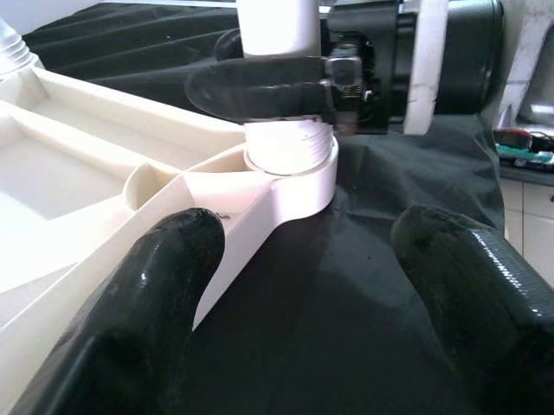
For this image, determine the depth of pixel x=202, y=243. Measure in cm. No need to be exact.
Approximately 9 cm.
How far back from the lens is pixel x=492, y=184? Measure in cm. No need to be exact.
Depth: 25 cm.
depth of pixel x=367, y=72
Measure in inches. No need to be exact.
5 in.
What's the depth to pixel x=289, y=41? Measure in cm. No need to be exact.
The depth is 14 cm.
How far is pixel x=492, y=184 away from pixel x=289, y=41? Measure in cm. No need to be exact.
About 19 cm, straight-line.
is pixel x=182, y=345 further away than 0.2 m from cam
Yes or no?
no
